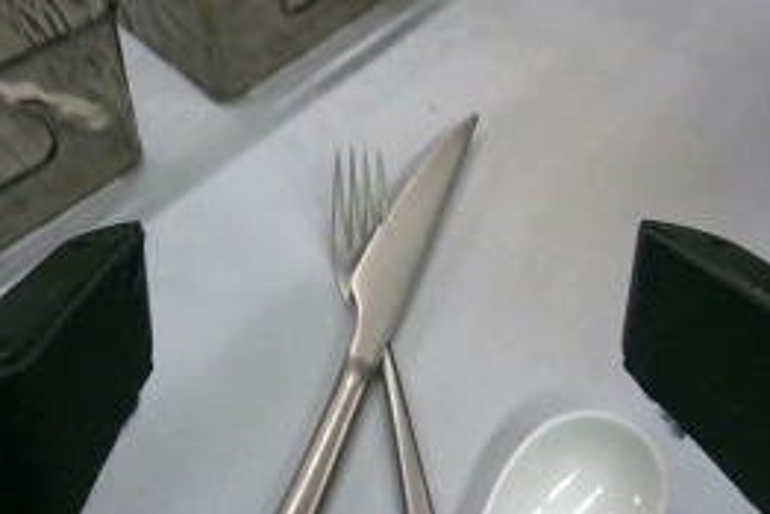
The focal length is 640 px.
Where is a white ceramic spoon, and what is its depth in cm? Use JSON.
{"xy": [574, 500], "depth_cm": 19.0}
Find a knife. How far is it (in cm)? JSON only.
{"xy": [392, 257], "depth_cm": 23.7}
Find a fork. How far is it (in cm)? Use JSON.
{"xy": [354, 192], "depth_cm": 26.0}
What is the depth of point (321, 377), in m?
0.218
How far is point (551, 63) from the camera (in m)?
0.316
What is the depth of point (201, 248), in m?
0.241
